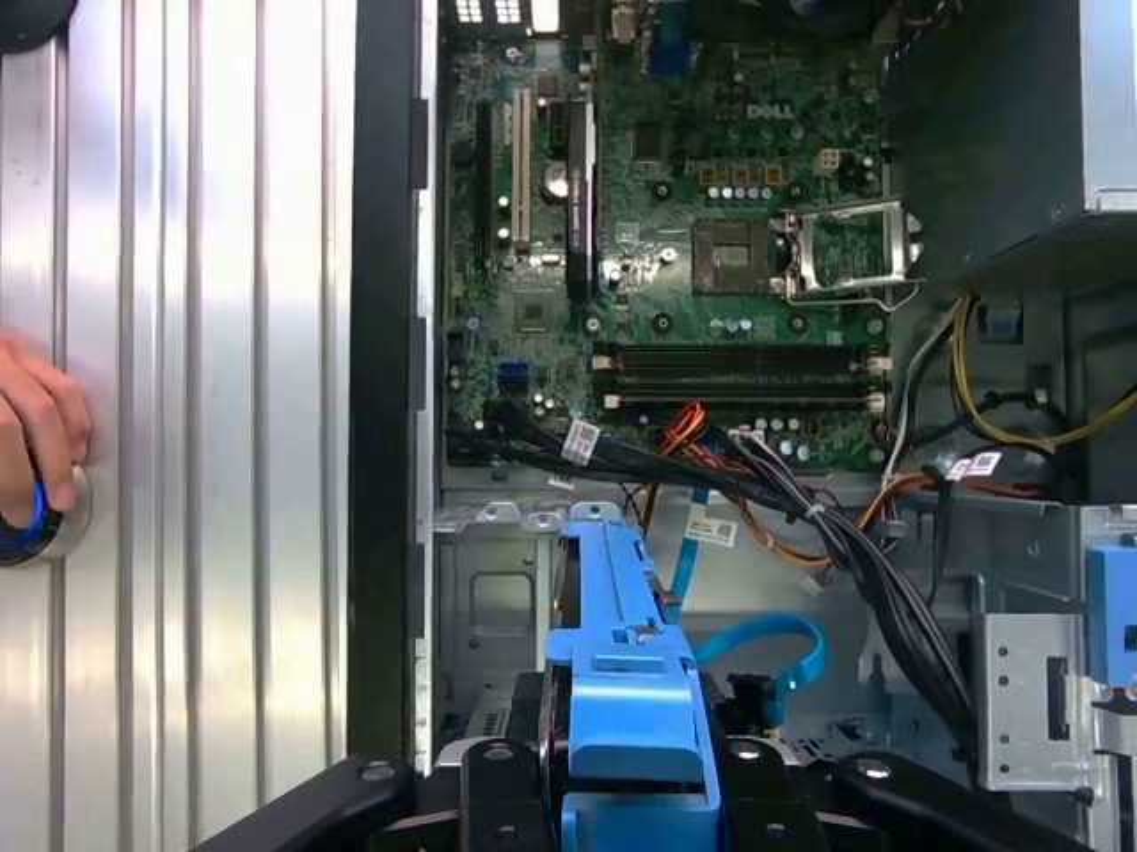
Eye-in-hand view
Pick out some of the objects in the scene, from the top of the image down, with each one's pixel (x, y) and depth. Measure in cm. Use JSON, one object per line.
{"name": "green motherboard", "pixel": [615, 256], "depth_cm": 39.5}
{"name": "black cable bundle", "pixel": [906, 622], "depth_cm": 28.6}

